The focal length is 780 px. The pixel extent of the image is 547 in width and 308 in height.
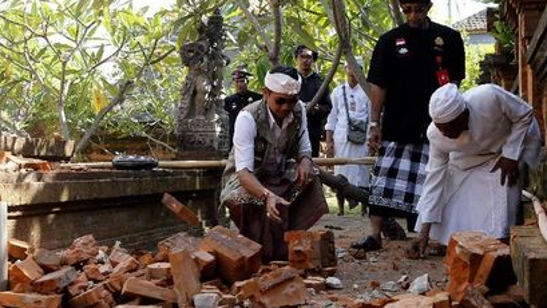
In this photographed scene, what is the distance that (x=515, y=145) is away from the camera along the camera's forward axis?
4793 mm

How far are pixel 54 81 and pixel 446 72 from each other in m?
14.0

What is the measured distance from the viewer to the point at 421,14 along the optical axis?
19.6ft

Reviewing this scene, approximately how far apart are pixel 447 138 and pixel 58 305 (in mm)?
2592

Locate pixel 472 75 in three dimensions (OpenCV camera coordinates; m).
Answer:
(7.32, -2.87, 28.56)

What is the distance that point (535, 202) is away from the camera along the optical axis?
3.45 metres

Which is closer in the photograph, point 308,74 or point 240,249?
point 240,249

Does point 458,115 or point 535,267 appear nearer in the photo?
point 535,267

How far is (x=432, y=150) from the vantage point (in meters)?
5.27

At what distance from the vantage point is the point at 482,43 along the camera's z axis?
43645 mm

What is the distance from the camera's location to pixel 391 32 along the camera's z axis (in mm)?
6082

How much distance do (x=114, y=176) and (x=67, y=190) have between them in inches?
48.4

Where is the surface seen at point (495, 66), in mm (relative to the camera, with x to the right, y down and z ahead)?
(2582, -1018, 9050)

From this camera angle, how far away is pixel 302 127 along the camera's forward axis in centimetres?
572

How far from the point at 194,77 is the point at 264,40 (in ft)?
5.95

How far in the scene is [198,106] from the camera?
31.5ft

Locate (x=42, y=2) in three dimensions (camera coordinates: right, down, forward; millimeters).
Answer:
(-4032, -2643, 13650)

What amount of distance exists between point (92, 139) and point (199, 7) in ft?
32.4

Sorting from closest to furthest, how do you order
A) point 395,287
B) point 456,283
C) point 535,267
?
point 535,267
point 456,283
point 395,287

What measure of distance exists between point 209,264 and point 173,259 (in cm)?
42

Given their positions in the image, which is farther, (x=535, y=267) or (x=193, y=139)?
(x=193, y=139)

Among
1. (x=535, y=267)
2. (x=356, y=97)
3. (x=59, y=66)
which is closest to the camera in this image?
(x=535, y=267)

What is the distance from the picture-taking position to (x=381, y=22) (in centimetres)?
945
